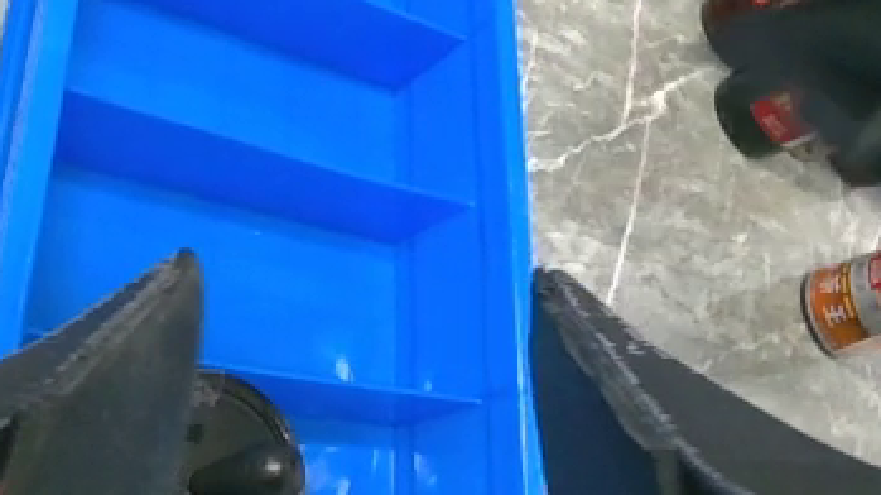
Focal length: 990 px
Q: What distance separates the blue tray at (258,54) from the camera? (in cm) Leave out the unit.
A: 45.1
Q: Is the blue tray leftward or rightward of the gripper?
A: left
